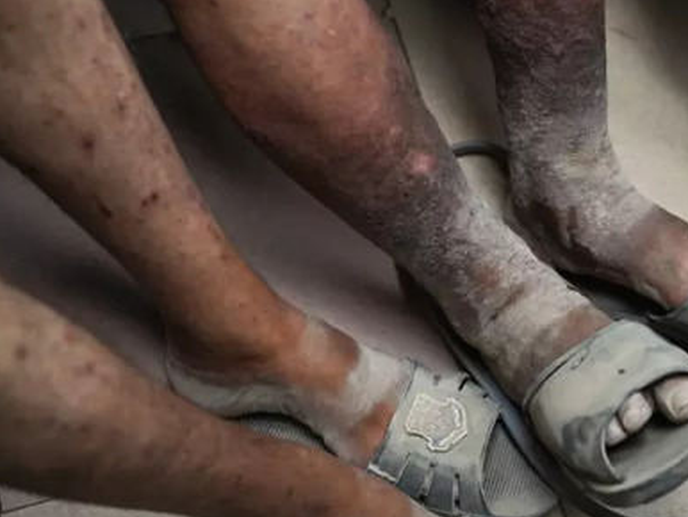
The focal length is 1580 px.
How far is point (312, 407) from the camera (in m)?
1.016
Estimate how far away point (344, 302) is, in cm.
115.4
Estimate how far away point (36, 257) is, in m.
1.158
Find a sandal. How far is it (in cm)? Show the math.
Pixel: (446, 451)
Endpoints: (239, 416), (556, 498)
Size in the image = √((556 − 239)² + (498 − 416)²) = 327 px
Physical size ≈ 21.7 cm
Depth = focal length × physical size ÷ size in the image = 1580 × 21.7 ÷ 327 = 104.9 cm
